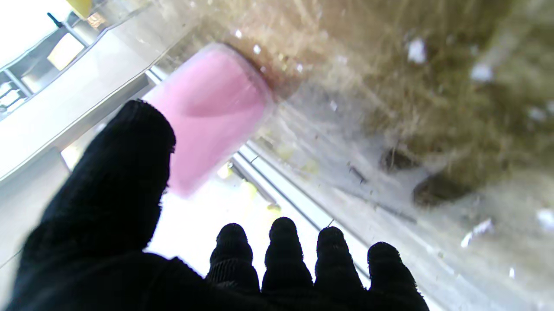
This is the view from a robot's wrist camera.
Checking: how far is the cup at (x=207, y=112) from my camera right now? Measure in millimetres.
Close to 128 millimetres.

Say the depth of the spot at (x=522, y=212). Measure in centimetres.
That's 7.7 centimetres.

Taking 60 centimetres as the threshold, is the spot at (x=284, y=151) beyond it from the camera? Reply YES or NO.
NO

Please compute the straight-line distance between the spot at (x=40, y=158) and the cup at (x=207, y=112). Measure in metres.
It comes to 0.785 metres.

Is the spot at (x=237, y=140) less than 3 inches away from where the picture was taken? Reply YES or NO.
NO

